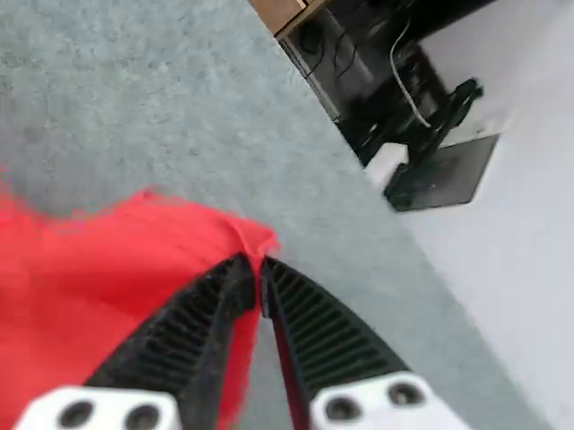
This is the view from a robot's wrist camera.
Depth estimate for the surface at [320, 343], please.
98 mm

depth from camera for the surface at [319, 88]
1117 mm

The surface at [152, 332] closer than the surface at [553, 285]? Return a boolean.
true

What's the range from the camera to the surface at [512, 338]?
588 mm

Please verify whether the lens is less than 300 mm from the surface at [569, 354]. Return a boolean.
false

